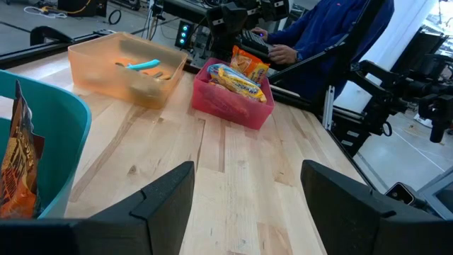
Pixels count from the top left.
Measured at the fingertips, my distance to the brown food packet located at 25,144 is 14.8 centimeters.
